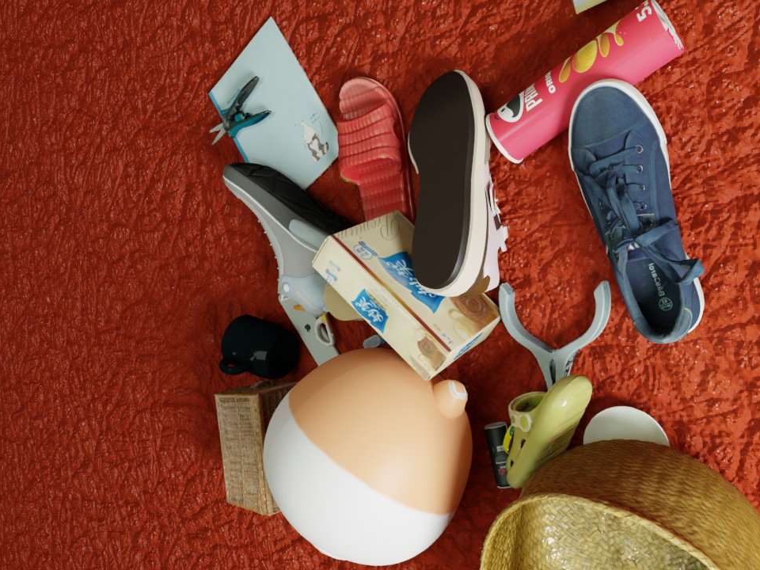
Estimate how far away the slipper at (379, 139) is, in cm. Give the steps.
Opposite edges: (363, 76), (379, 216)
Real span across the view ≈ 19.5 cm
Span in pixels = √((379 − 363)² + (216 − 76)²) = 141 px
Focal length ≈ 730 px
Distance from the camera = focal length × real span ÷ span in pixels = 730 × 19.5 ÷ 141 = 101.0 cm
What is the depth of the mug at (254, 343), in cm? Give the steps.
Opposite edges: (220, 347), (299, 347)
Real span across the view ≈ 12.3 cm
Span in pixels = 299 − 220 = 79 px
Distance from the camera = focal length × real span ÷ span in pixels = 730 × 12.3 ÷ 79 = 113.7 cm
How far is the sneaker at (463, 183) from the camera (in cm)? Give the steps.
Opposite edges: (453, 70), (462, 295)
Real span across the view ≈ 28.2 cm
Span in pixels = √((462 − 453)² + (295 − 70)²) = 225 px
Distance from the camera = focal length × real span ÷ span in pixels = 730 × 28.2 ÷ 225 = 91.5 cm
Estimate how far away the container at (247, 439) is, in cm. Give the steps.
Opposite edges: (263, 380), (247, 510)
Real span across the view ≈ 20.4 cm
Span in pixels = √((263 − 247)² + (510 − 380)²) = 131 px
Distance from the camera = focal length × real span ÷ span in pixels = 730 × 20.4 ÷ 131 = 113.7 cm
